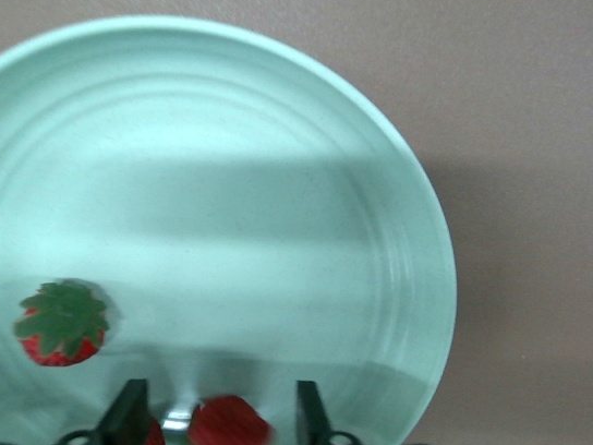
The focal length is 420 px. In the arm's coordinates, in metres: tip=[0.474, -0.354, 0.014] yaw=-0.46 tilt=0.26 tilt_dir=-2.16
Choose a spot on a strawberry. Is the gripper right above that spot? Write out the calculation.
Strawberry: pixel (226, 435)
Going straight down, the gripper lands at: (224, 374)
Offset right in the image ≈ 0.002 m
Offset up in the image ≈ -0.013 m
Image right, in the arm's axes = (cos(yaw), sin(yaw)) = (cos(-0.46), sin(-0.46)) = (0.896, -0.444)
Image up, in the arm's axes = (-sin(yaw), cos(yaw)) = (0.444, 0.896)
Move = offset right · image right + offset up · image up = 0.002 · (0.896, -0.444) + (-0.013) · (0.444, 0.896) = (-0.004, -0.013) m
New position = tip + move = (0.474, -0.354) + (-0.004, -0.013) = (0.470, -0.367) m
Length of the move = √((-0.004)² + (-0.013)²) = 0.014 m
Lined up (within 0.02 m)? 0.014 < 0.02, so yes
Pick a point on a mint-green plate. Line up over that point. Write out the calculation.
Mint-green plate: pixel (182, 165)
Going straight down, the gripper lands at: (224, 374)
Offset right in the image ≈ -0.011 m
Offset up in the image ≈ 0.088 m
Image right, in the arm's axes = (cos(yaw), sin(yaw)) = (cos(-0.46), sin(-0.46)) = (0.896, -0.444)
Image up, in the arm's axes = (-sin(yaw), cos(yaw)) = (0.444, 0.896)
Move = offset right · image right + offset up · image up = -0.011 · (0.896, -0.444) + 0.088 · (0.444, 0.896) = (0.029, 0.084) m
New position = tip + move = (0.474, -0.354) + (0.029, 0.084) = (0.503, -0.270) m
Length of the move = √(0.029² + 0.084²) = 0.089 m
Lined up to begin with (within 0.02 m)? 0.089 ≥ 0.02, so no
